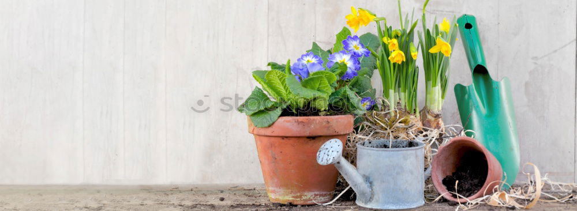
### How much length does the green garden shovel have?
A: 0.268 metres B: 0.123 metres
A

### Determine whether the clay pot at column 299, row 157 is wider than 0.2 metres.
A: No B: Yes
A

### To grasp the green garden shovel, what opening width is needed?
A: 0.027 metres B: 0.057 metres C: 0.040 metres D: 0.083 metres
D

